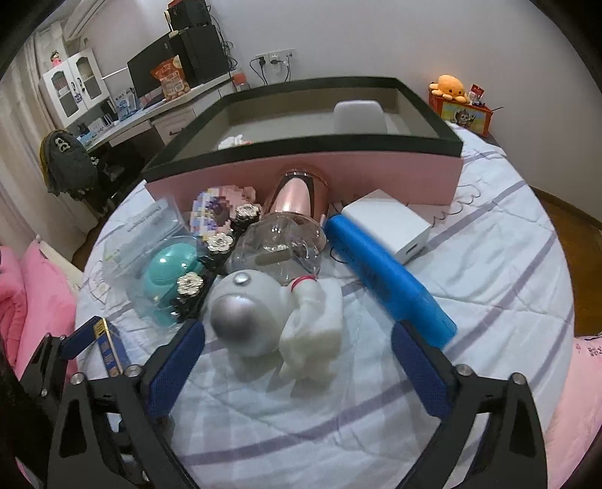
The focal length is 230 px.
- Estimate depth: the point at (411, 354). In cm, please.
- approximately 8.5 cm
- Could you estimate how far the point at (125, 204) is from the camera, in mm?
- approximately 263 mm
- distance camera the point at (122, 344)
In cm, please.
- approximately 13.6 cm
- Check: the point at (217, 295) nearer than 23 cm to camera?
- yes
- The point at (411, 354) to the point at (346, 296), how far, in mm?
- approximately 56 mm
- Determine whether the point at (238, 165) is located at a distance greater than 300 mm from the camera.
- no
